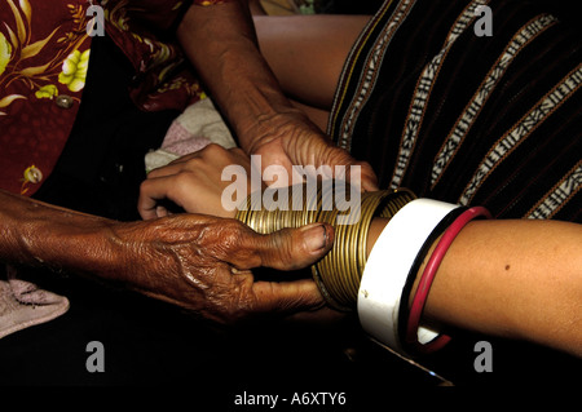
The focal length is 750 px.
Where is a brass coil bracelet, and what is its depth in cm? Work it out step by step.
Pixel: (334, 213)
Edge pixels: (251, 194), (366, 246)
Size in the image = √((366 - 251)² + (246 - 194)²) = 126 px
Real size ≈ 7.3 cm
Distance from the camera = focal length × real size / size in the image = 750 × 7.3 / 126 = 43.5 cm
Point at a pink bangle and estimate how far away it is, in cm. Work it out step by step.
Pixel: (430, 279)
Edge pixels: (413, 346), (467, 209)
Size in the image = √((467 - 413)² + (346 - 209)²) = 147 px
Real size ≈ 7.6 cm
Distance from the camera = focal length × real size / size in the image = 750 × 7.6 / 147 = 38.8 cm
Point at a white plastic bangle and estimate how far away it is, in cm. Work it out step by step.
Pixel: (396, 269)
Edge pixels: (373, 337), (420, 199)
Size in the image = √((420 - 373)² + (337 - 199)²) = 146 px
Real size ≈ 7.7 cm
Distance from the camera = focal length × real size / size in the image = 750 × 7.7 / 146 = 39.6 cm
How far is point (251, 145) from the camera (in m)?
0.535
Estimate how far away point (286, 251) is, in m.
0.412
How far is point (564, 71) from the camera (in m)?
0.474
